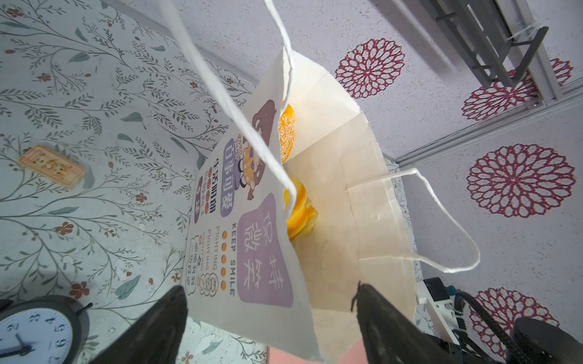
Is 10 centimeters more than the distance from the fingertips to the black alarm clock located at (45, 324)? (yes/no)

no

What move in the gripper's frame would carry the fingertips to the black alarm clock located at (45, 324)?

23.8 centimeters to the left, 13.5 centimeters down, 6.8 centimeters forward

